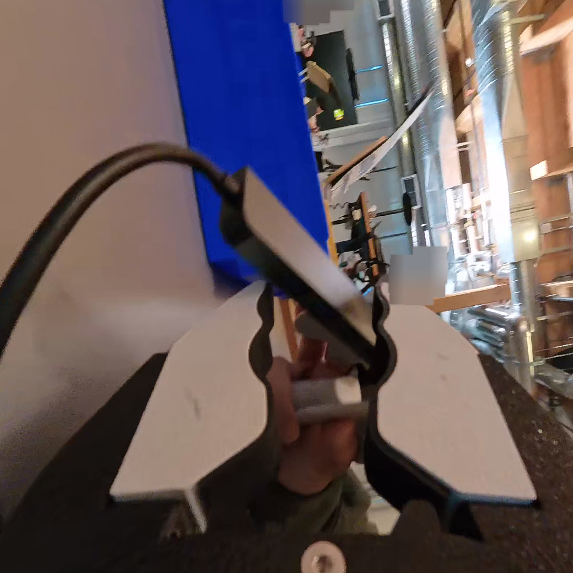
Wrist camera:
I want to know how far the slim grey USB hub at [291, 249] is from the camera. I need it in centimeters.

11.9 cm

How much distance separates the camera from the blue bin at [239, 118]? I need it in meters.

0.318 m

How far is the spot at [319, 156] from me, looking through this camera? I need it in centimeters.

435.0 cm

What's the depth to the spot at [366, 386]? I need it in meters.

0.229 m

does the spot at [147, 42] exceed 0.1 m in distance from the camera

Yep

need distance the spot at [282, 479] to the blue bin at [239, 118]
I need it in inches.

10.9 in

